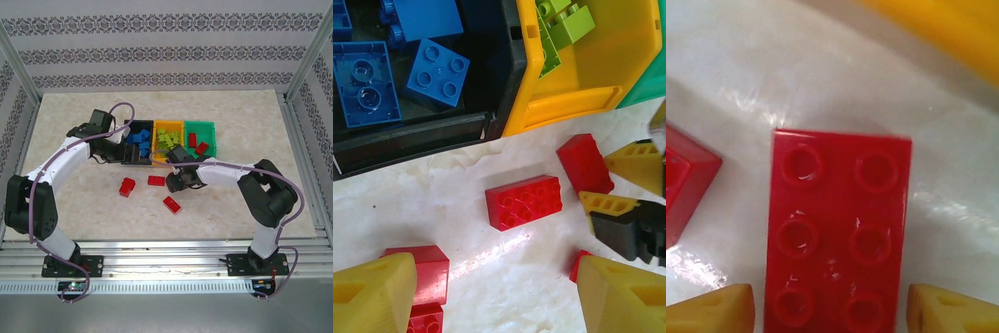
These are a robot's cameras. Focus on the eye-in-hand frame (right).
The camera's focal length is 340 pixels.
With respect to the gripper, is the yellow bin seen at (957, 15) located on the left or on the right? Right for the yellow bin seen at (957, 15).
Quick one: gripper-relative move to the red brick seen at (837, 230), all three components (centimeters)? Travel 0.1 cm right, 2.7 cm up and 0.4 cm back.
Work out whether, in its camera frame, the gripper shifts up or down to point straight at the yellow bin seen at (957, 15). Move up in the image.
